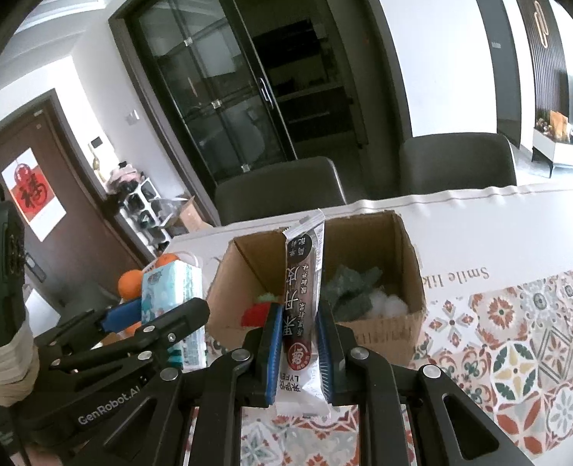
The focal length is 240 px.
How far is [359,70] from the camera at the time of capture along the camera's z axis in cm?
114.1

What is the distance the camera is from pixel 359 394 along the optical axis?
60 millimetres

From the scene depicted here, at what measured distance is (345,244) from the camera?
1.026 ft

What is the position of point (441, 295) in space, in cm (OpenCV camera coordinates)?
(24.3, 9.6, 30.8)

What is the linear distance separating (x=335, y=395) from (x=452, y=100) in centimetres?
146.2

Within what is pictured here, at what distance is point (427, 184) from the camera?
0.522m

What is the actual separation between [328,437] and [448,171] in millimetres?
625

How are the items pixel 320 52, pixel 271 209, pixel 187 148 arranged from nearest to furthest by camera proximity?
pixel 271 209 → pixel 187 148 → pixel 320 52

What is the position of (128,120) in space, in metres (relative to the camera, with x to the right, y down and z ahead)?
(-1.207, -0.865, 1.363)

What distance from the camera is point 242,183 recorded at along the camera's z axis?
655 millimetres

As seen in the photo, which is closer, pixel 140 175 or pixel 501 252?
pixel 501 252

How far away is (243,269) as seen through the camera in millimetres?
353

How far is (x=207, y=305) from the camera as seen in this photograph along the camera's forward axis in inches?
5.62

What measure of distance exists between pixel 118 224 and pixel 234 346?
1941 millimetres

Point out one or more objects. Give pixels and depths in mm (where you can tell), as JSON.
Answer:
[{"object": "tissue pack", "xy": [171, 301], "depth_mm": 136}, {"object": "box", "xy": [410, 267]}, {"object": "patterned tile cloth", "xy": [525, 348]}, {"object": "long snack bar wrapper", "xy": [300, 309], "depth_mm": 112}]

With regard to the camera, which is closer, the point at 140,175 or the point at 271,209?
the point at 271,209

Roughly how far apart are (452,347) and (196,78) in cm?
172.9

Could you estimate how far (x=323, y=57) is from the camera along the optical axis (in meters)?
2.407
